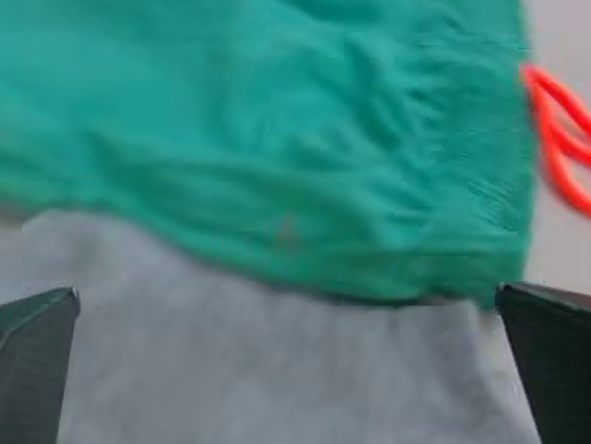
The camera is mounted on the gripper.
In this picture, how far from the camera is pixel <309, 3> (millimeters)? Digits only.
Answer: 305
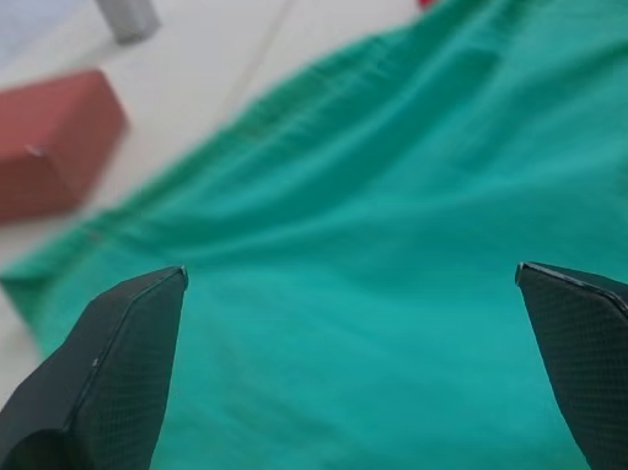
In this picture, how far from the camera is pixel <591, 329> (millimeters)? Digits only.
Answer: 77
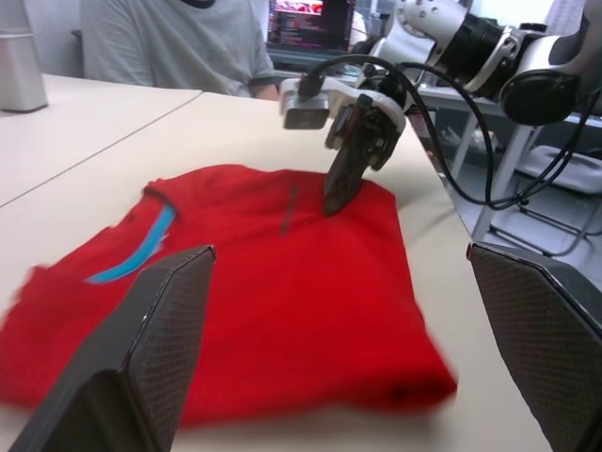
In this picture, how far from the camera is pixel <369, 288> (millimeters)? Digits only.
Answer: 201
